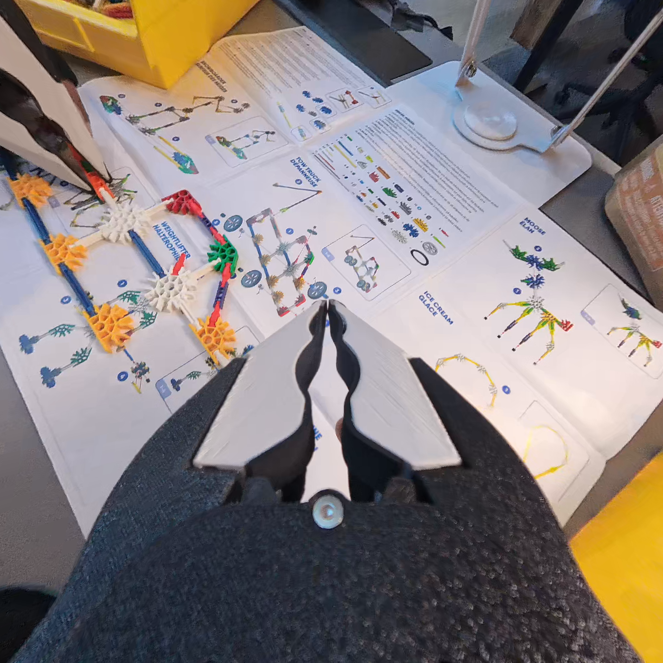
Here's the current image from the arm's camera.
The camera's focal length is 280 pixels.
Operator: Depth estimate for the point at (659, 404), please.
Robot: 223mm
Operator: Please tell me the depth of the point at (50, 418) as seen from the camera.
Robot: 178mm
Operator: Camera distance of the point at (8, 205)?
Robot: 229mm
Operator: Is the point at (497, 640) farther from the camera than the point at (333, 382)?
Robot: no
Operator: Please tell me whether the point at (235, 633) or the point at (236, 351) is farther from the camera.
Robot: the point at (236, 351)
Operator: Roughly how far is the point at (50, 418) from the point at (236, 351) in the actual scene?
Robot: 120mm
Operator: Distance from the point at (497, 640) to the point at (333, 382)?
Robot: 168mm
